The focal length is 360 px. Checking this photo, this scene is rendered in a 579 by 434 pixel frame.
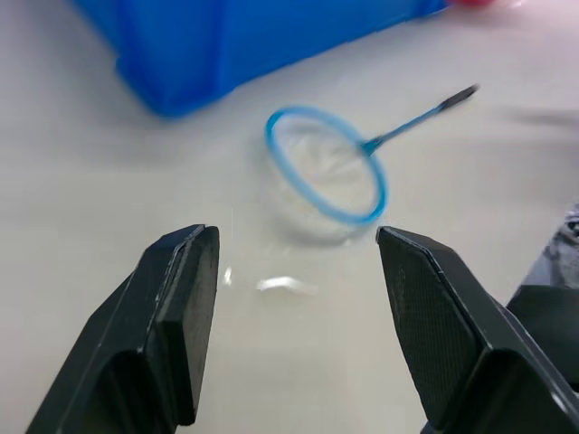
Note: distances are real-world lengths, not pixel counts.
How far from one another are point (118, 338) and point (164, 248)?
2.1 cm

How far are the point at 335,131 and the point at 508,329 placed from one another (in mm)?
161

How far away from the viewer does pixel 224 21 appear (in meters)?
0.158

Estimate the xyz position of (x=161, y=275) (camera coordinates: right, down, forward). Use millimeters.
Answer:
(-23, 10, 65)

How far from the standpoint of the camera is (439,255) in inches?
2.82

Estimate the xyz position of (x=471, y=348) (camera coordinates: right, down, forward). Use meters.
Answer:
(0.029, 0.021, 0.057)

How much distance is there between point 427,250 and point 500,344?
0.023 m

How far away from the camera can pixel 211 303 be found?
89mm

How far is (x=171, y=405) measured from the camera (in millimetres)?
63

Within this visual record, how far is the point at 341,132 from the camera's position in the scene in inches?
8.08

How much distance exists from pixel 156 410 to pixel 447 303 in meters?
0.054

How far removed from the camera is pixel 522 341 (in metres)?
0.057

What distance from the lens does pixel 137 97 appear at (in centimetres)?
18.5

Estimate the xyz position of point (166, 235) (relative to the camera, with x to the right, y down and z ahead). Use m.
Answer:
(-0.028, 0.004, 0.082)

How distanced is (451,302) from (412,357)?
21mm

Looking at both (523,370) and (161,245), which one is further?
(161,245)

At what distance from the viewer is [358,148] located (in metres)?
0.202

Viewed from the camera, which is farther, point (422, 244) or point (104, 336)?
point (422, 244)

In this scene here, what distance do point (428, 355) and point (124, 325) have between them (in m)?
0.056

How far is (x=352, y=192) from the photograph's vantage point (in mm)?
184
